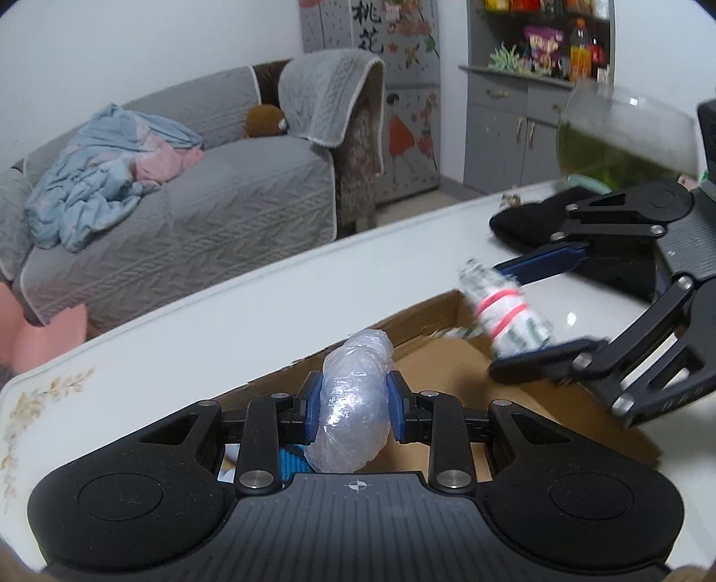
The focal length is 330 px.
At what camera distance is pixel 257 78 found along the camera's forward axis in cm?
125.9

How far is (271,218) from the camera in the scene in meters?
1.062

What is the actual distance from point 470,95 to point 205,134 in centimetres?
122.7

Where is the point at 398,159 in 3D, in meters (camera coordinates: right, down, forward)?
(0.197, -0.688, 1.497)

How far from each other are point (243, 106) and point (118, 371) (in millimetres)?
1416

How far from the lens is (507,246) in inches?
16.68

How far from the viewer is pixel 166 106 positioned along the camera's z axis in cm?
112.3

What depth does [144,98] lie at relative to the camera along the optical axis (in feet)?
3.478

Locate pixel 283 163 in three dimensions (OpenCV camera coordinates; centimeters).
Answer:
(-24.8, -46.4, 102.9)

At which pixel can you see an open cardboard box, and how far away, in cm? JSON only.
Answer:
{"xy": [420, 318], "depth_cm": 28.9}

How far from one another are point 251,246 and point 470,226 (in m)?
0.803

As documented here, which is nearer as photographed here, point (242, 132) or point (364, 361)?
point (364, 361)

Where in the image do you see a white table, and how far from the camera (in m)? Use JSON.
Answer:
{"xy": [223, 313], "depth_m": 0.357}

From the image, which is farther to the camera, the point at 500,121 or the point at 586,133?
the point at 500,121

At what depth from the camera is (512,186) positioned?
4.345 ft

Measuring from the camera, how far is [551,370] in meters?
0.122

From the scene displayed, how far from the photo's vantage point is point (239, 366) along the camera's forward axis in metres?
0.299

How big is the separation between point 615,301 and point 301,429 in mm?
407

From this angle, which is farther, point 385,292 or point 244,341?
point 385,292
